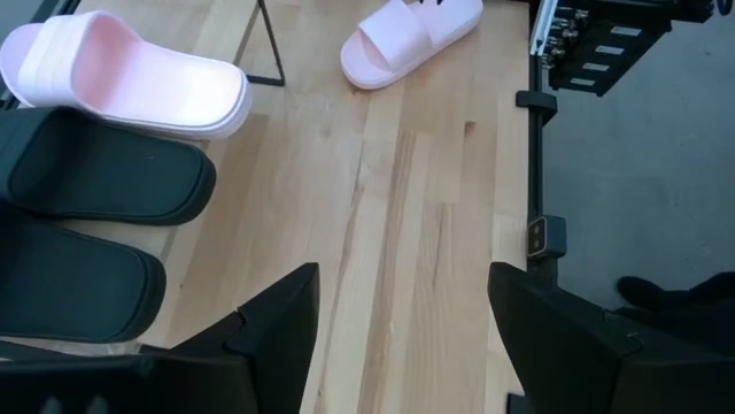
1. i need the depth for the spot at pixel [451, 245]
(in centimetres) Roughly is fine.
48 centimetres
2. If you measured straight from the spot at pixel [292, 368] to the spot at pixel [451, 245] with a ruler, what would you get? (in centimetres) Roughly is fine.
42 centimetres
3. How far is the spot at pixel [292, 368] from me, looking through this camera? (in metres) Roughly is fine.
0.08 metres
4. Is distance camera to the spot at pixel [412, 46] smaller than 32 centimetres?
no
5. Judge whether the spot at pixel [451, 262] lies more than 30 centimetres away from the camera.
yes
